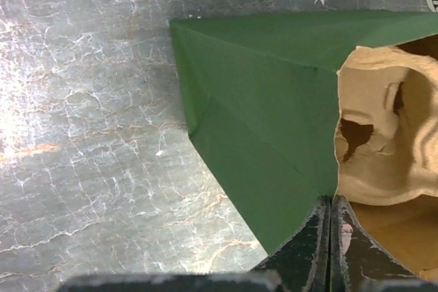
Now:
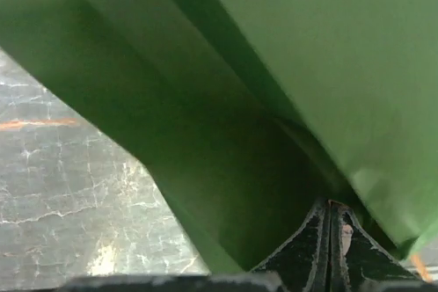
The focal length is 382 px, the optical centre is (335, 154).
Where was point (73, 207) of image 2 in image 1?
[78, 225]
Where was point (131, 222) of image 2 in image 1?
[137, 232]
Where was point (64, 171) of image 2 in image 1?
[59, 194]
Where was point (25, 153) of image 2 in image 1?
[19, 182]
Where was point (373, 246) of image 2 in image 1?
on the gripper
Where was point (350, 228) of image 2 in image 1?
on the gripper
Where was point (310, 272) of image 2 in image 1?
on the gripper
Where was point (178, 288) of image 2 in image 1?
on the gripper
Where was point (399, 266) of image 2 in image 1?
on the gripper
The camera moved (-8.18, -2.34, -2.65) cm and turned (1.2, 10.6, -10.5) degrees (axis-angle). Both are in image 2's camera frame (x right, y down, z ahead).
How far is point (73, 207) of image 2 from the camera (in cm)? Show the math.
In image 1: (78, 225)
Lens distortion: small
Without the rotation = (78, 225) rotated by (-1.2, -10.6, 10.5) degrees = (-53, 182)
Parallax in x = -53 − 73 = -126 px
Pixels from centre = -53 − 335 = -388 px
Depth = (focal length × move right − pixels from centre × move ahead) / parallax = (382 × (-8.18) − (-388) × (-2.65)) / (-126) = (-3124.76 − 1028.2) / (-126) = -4152.96 / (-126) = 33.0 cm
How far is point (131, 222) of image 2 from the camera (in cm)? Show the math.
In image 1: (137, 232)
Lens distortion: small
Without the rotation = (137, 232) rotated by (-1.2, -10.6, 10.5) degrees = (22, 202)
Parallax in x = 22 − 131 = -109 px
Pixels from centre = 22 − 335 = -313 px
Depth = (focal length × move right − pixels from centre × move ahead) / parallax = (382 × (-8.18) − (-313) × (-2.65)) / (-109) = (-3124.76 − 829.45) / (-109) = -3954.21 / (-109) = 36.3 cm
